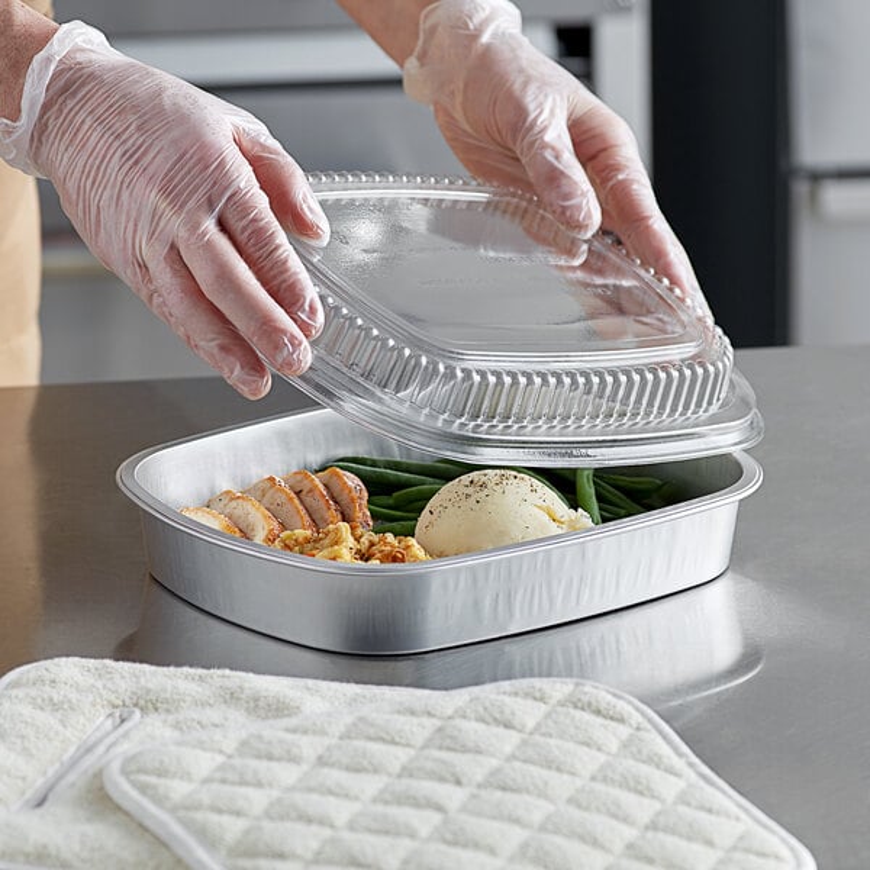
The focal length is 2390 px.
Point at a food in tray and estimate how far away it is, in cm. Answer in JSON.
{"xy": [425, 509], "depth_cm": 90.8}
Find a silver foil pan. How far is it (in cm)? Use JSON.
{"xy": [431, 583], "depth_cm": 82.2}
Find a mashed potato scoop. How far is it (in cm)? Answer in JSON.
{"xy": [493, 514], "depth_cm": 88.1}
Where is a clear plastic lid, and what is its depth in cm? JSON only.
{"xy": [508, 331], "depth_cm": 90.4}
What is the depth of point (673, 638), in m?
0.856
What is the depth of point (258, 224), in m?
0.887
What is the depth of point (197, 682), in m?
0.798
